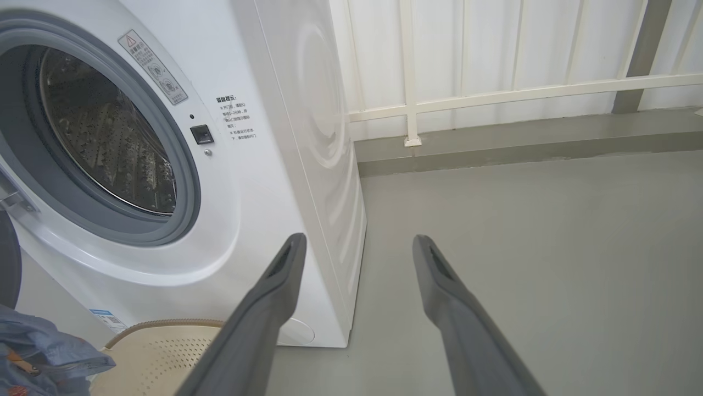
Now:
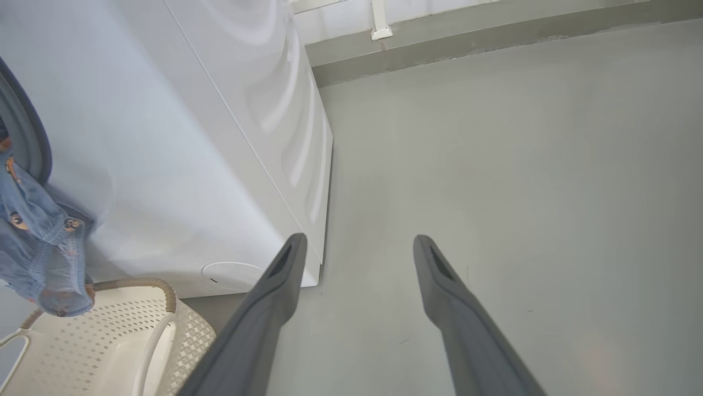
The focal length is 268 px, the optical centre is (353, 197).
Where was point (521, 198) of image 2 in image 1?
[522, 295]
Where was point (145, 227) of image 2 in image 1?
[237, 280]
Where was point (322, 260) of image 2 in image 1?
[351, 326]
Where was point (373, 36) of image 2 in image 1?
[406, 144]
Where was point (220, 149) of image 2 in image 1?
[310, 238]
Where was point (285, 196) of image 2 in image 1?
[335, 270]
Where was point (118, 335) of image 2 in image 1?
[169, 368]
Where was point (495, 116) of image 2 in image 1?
[504, 221]
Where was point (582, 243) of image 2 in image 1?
[572, 340]
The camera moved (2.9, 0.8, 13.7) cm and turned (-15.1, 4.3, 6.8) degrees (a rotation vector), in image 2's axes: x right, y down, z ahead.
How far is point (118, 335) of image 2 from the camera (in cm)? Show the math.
In image 1: (169, 368)
Lens distortion: too large to triangulate
Depth ≈ 45.7 cm
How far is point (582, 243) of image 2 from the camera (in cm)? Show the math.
In image 1: (572, 340)
Lens distortion: too large to triangulate
Depth ≈ 37.1 cm
